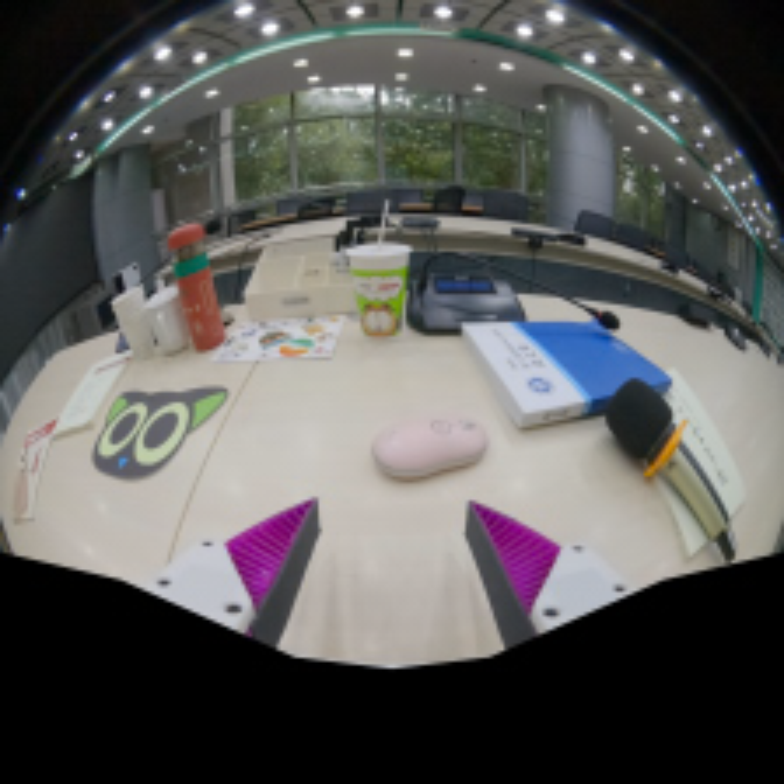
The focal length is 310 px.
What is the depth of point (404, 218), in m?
1.446
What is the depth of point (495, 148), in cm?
365.7
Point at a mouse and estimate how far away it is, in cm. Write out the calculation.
Location: (421, 446)
Endpoints: (372, 448), (484, 448)
Apparent span = 484 - 372 = 112 px
Real span ≈ 9.9 cm
Depth = focal length * real span / apparent span = 310 * 9.9 / 112 = 27.4 cm
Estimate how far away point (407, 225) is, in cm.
135.5
